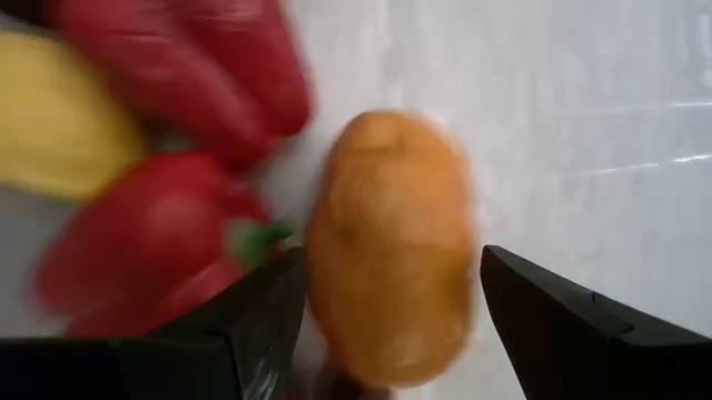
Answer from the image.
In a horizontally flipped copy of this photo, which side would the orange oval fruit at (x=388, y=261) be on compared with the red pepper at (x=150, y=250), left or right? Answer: Left
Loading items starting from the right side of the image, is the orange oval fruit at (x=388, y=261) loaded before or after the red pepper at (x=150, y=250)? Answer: Before
